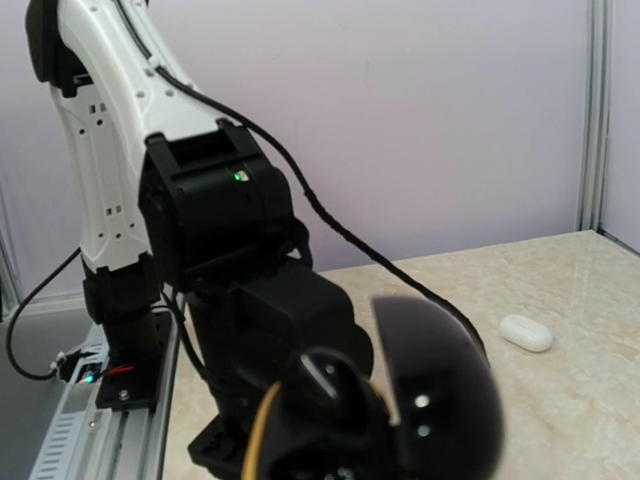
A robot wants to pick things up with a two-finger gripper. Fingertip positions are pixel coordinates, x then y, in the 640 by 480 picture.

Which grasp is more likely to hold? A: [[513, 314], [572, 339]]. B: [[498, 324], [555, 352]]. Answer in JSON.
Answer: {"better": "B", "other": "misses"}

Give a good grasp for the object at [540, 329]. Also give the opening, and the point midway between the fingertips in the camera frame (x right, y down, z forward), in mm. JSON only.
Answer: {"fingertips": [[493, 326], [553, 355]], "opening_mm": 85, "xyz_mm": [241, 116, 562]}

